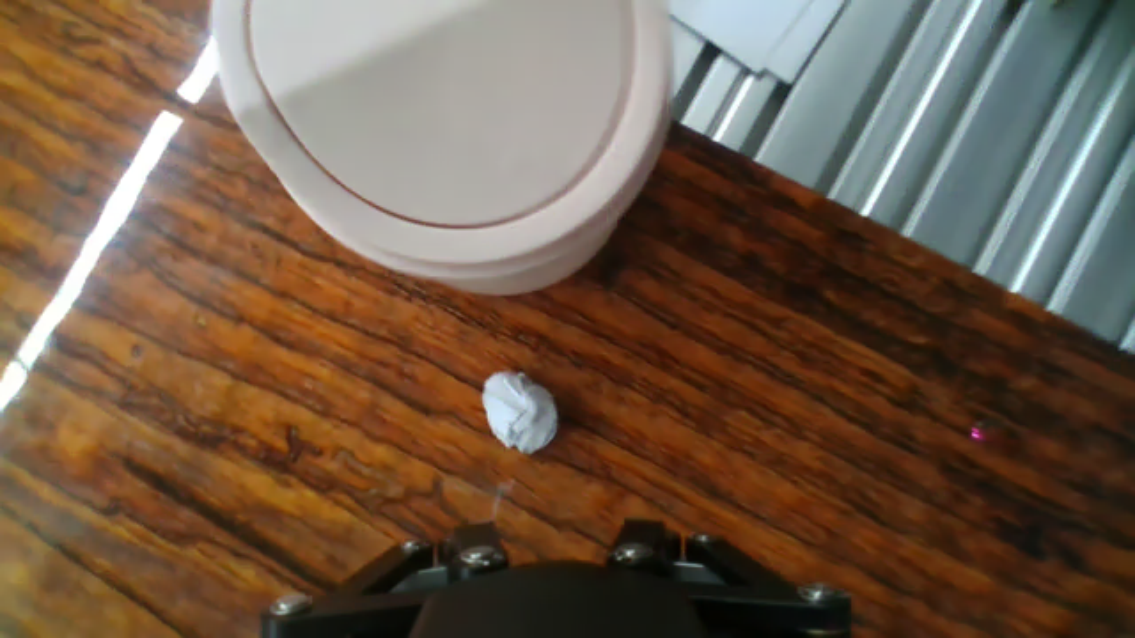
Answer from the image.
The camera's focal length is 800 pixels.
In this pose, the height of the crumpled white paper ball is 1.3 inches.
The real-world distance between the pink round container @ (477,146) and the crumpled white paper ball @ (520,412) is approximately 5.6 inches.
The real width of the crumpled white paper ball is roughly 1.2 inches.
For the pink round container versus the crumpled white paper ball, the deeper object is the crumpled white paper ball.
